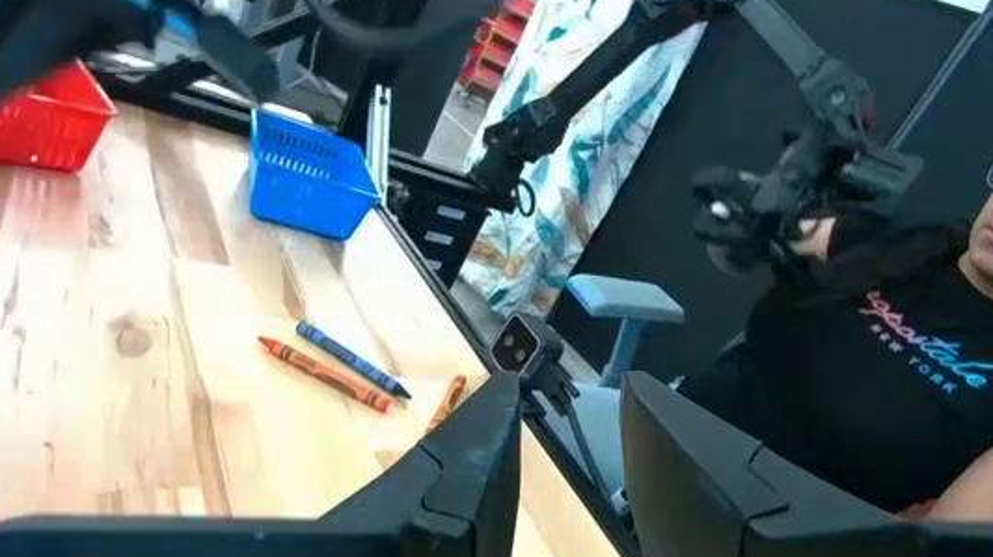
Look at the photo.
Shifting the blue crayon at pixel x=308, y=330 onto where the orange crayon at pixel x=317, y=369 is means going, along the camera's axes, 17 mm right, 23 mm down and 31 mm back.
For the blue basket at pixel x=313, y=192 versus the orange crayon at pixel x=317, y=369 in the camera frame, the vertical direction is up.
In order to be centred horizontally, the blue basket at pixel x=313, y=192 would have to be shifted to the right.
